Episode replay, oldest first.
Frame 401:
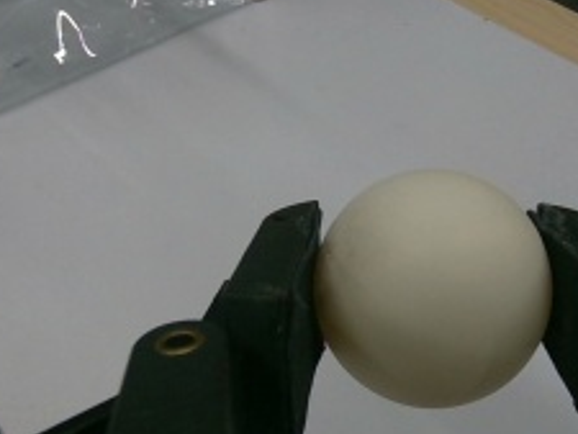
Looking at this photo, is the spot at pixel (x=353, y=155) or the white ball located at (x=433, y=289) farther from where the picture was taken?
The spot at pixel (x=353, y=155), I'd say.
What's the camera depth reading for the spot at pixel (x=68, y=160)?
Estimated at 12.2 inches.
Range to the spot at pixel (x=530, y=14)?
The depth is 16.7 inches.
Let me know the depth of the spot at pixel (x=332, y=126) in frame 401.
Depth: 12.5 inches.
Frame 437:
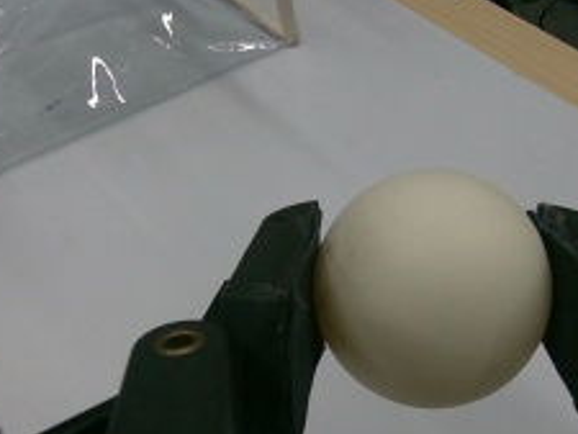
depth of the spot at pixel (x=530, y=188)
12.1 inches, roughly.
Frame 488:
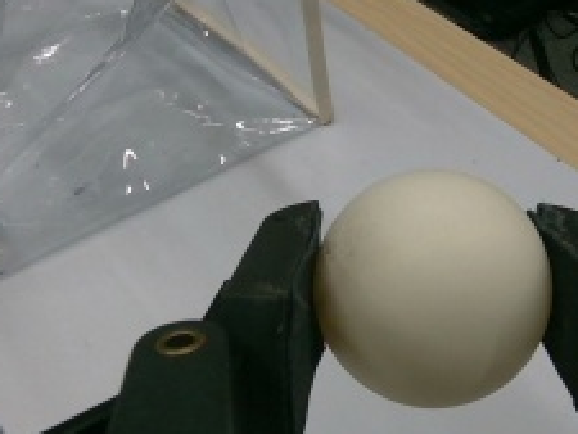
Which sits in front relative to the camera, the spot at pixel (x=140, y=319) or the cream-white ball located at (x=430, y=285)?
Going with the cream-white ball located at (x=430, y=285).
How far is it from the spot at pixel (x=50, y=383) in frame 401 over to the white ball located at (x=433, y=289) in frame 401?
Roughly 7.9 inches in a straight line.
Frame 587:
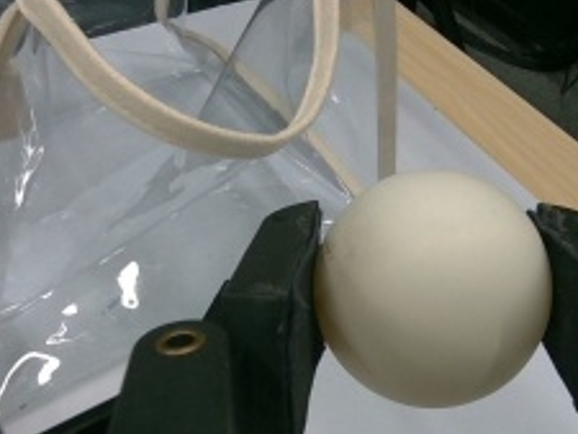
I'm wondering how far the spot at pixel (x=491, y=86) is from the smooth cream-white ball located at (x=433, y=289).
approx 17.4 inches
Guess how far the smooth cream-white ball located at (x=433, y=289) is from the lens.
That's 3.1 inches.
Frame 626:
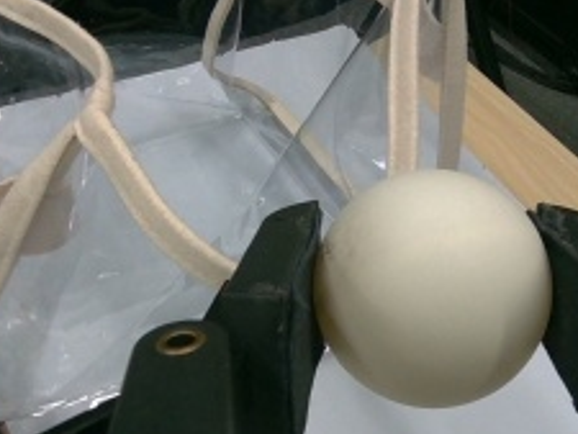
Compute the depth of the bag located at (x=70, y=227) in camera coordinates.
That's 7.4 inches.
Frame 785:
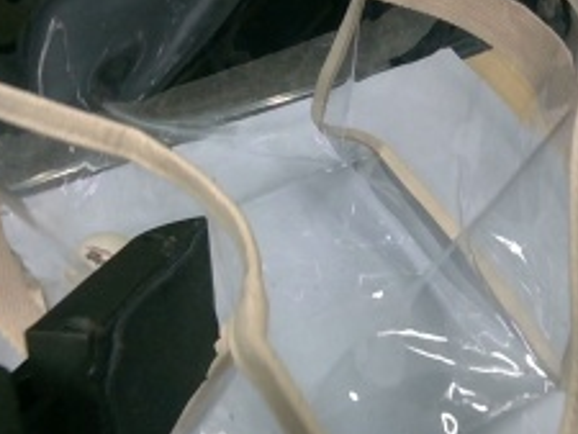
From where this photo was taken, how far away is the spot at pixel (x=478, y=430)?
Estimated at 10.9 inches.
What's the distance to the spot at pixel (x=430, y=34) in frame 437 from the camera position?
16.1 inches from the camera.
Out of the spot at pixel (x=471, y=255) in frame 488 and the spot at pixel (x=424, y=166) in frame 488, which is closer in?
The spot at pixel (x=471, y=255) in frame 488 is closer to the camera.
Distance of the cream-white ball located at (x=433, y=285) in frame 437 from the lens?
The camera is 3.1 inches from the cream-white ball located at (x=433, y=285) in frame 437.
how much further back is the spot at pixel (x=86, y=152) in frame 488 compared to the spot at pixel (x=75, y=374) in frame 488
My estimate is 3.8 inches.
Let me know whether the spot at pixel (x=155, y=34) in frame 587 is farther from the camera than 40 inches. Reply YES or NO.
NO
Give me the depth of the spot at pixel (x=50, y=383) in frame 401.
Roughly 9.2 inches from the viewpoint.
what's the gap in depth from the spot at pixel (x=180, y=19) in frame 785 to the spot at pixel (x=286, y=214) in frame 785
It's 4.3 inches farther away.
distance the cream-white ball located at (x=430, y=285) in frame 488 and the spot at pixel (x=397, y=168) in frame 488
Roughly 11.2 inches.
